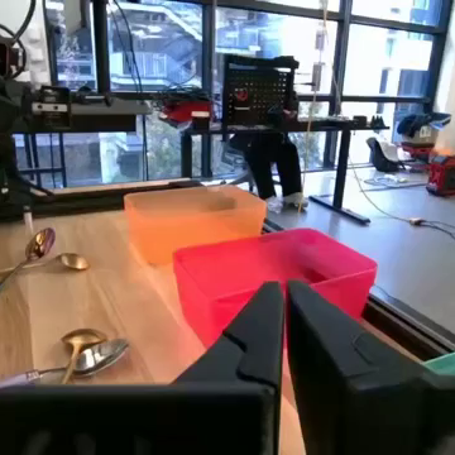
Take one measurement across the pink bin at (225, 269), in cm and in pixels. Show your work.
Real size ≈ 20.1 cm
Edge pixels: (180, 300), (374, 262)
Size in pixels = √((374 − 180)² + (300 − 262)²) = 198 px
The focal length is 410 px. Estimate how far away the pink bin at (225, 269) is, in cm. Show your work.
Depth = focal length × real size / size in pixels = 410 × 20.1 / 198 = 41.6 cm
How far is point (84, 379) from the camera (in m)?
0.339
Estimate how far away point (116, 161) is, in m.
3.490
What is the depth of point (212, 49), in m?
3.554
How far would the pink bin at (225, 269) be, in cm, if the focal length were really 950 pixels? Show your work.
Depth = focal length × real size / size in pixels = 950 × 20.1 / 198 = 96.4 cm
